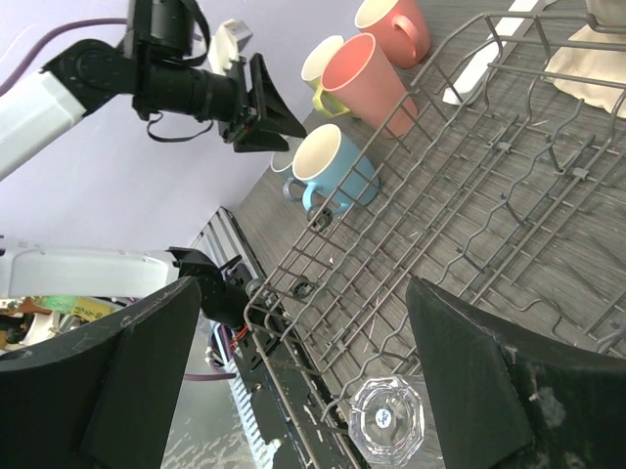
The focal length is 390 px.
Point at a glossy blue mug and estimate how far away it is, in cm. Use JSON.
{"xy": [335, 149], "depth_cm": 50.8}
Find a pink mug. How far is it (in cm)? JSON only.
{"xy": [396, 21], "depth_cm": 51.5}
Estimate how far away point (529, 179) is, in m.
0.385
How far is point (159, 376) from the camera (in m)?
0.112
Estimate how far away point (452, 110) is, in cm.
49.9
